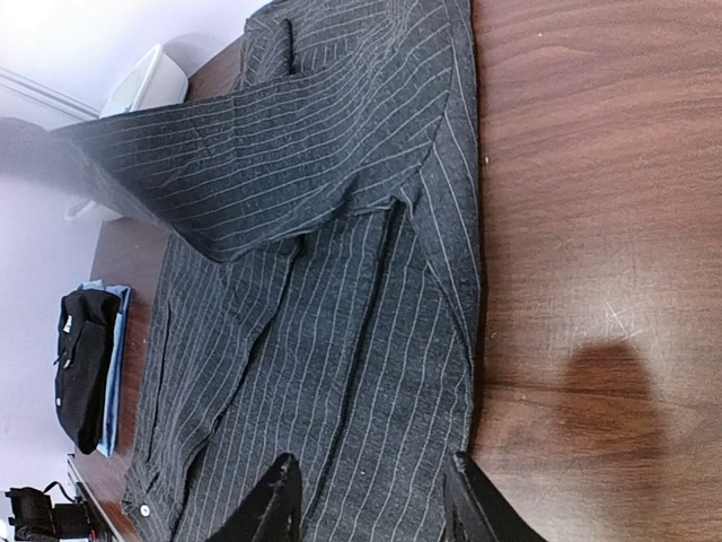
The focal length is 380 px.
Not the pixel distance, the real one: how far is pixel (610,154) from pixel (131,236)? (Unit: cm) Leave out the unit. 57.3
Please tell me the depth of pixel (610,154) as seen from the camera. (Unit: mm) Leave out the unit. 147
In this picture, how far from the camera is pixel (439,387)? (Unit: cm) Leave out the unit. 17.1
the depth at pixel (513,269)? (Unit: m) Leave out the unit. 0.166
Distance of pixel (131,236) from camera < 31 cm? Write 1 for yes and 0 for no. 0
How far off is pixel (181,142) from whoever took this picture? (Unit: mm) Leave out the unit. 211
